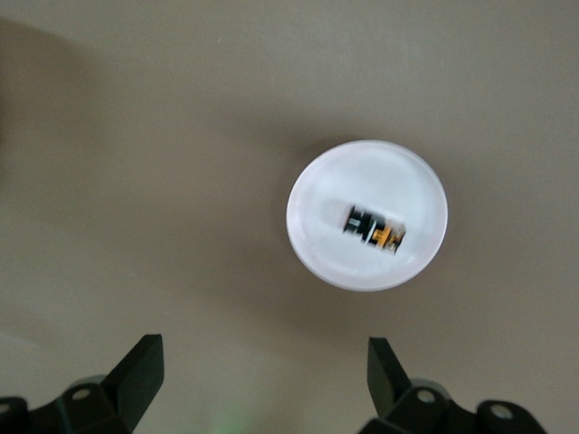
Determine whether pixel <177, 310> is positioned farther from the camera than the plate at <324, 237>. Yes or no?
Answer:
Yes.
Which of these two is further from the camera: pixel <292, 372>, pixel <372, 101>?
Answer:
Pixel <292, 372>.
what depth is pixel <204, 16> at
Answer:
38.2 centimetres.
